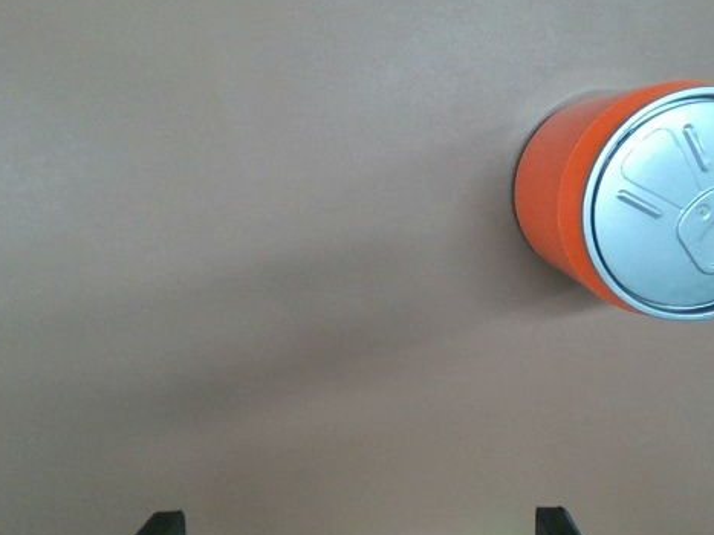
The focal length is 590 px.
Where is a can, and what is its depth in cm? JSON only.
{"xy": [667, 193], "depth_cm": 41.2}
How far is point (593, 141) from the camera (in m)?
0.42
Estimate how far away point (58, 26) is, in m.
0.56
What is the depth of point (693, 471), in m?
0.70
